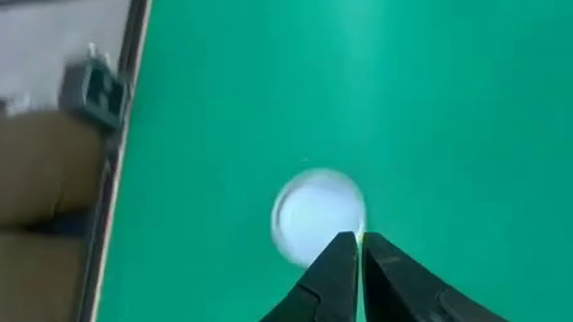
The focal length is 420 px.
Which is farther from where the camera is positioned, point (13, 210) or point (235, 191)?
point (13, 210)

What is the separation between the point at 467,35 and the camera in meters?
0.340

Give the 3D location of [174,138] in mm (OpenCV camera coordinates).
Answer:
(-98, -19, 381)

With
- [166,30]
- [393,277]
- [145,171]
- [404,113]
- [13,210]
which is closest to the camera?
[393,277]

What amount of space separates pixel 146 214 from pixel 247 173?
0.093 m

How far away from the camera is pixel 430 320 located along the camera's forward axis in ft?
0.198

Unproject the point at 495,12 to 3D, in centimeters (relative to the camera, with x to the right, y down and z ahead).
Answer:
(17.5, -12.5, 34.1)

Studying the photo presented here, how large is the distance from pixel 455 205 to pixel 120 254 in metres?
0.268

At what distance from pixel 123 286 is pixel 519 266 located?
29.7cm

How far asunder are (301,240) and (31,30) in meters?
1.628

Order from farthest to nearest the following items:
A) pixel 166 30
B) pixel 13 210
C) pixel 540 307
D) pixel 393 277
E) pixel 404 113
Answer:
pixel 13 210 > pixel 166 30 > pixel 404 113 > pixel 540 307 > pixel 393 277

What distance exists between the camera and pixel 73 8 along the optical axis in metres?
1.536

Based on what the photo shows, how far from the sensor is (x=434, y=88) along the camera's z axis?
1.080ft

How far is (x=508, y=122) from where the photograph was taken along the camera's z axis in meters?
0.300

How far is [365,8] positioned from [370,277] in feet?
1.112

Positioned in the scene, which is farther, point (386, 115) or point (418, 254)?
point (386, 115)

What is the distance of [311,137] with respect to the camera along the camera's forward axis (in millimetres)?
344

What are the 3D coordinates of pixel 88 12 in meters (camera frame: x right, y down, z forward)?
(-0.663, -0.501, 1.507)

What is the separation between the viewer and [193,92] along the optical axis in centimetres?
39.6

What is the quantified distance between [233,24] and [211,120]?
10.4 centimetres

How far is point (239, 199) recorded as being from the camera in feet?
1.113

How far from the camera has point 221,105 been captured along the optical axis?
0.381 metres

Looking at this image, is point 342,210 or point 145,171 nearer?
point 342,210
